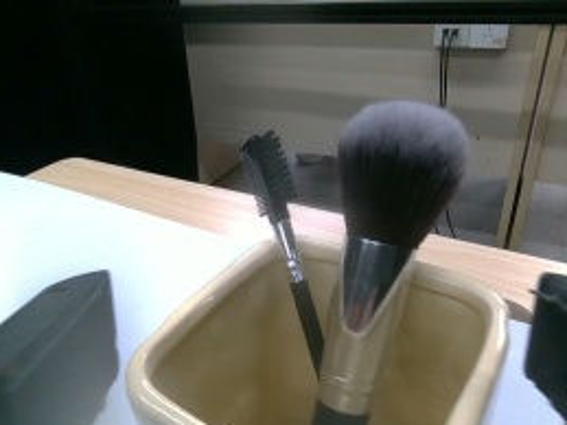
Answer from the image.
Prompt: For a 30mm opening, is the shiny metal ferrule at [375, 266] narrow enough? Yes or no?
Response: Yes.

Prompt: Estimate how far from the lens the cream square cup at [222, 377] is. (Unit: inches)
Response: 6.1in.

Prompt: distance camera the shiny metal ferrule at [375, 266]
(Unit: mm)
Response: 129mm.

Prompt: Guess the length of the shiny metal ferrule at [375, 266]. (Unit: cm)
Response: 5.0cm.

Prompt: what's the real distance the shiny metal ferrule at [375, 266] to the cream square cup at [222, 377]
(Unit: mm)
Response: 63mm.

